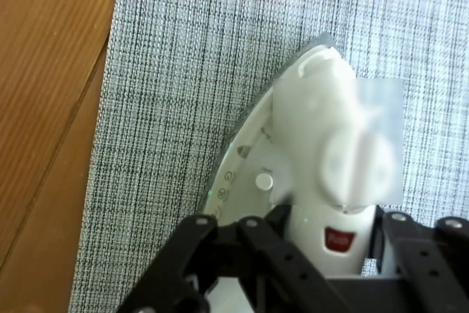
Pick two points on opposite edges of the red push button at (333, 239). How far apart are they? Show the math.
Physical size ≈ 1.1 cm
Edges: (324, 237), (351, 243)
Size in pixels = √((351 - 324)² + (243 - 237)²) = 28 px
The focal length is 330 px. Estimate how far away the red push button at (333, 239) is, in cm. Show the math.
Distance from the camera = focal length · physical size / size in pixels = 330 · 1.1 / 28 = 13.0 cm
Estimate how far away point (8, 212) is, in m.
0.219
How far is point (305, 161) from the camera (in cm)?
13.7
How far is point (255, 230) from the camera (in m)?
0.118
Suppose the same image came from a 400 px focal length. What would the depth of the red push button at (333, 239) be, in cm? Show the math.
Distance from the camera = focal length · physical size / size in pixels = 400 · 1.1 / 28 = 15.7 cm
